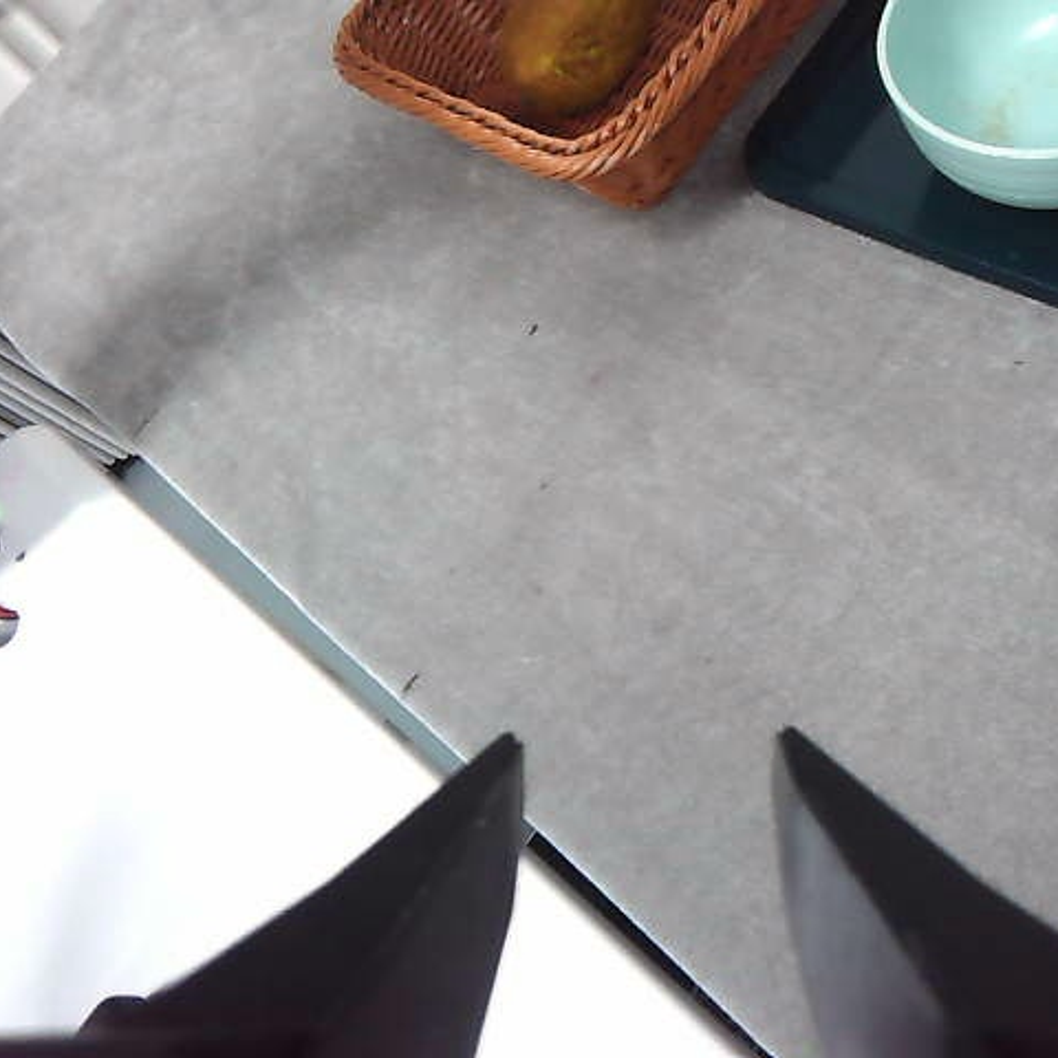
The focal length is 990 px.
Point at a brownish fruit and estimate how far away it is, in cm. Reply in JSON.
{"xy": [565, 49], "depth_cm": 42.3}
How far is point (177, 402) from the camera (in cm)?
48.9
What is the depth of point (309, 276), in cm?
49.1
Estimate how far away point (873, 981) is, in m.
0.084
